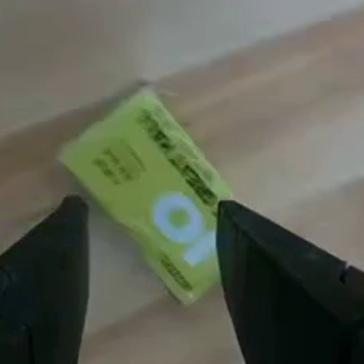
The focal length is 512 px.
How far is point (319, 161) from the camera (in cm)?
14.9
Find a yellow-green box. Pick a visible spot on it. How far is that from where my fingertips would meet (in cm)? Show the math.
Where the fingertips would meet: at (156, 221), depth ≈ 11.0 cm
Yellow-green box: at (147, 191), depth ≈ 14.0 cm
Forward = object depth − fingertip depth = 14.0 − 11.0 = 3.0 cm
Right of the fingertips ≈ 0.1 cm
Down from the fingertips ≈ -0.3 cm
Distance = √(forward² + right² + down²) = √(3.0² + 0.1² + (-0.3)²) = 3.0 cm
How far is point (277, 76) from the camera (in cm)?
14.2
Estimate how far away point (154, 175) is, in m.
0.139
